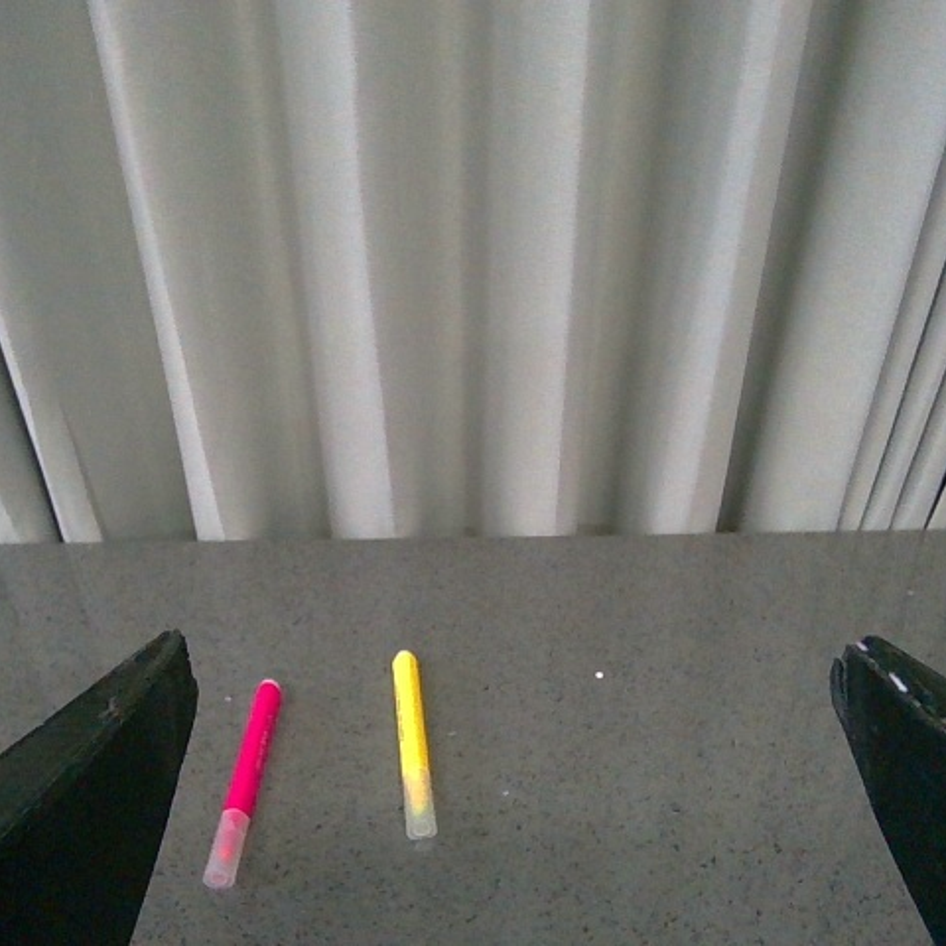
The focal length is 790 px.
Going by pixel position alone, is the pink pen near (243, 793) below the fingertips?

yes

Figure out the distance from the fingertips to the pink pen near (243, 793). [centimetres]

approx 36.9 cm

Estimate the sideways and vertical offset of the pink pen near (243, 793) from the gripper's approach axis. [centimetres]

left 11.4 cm, down 28.5 cm

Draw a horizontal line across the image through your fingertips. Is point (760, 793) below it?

yes

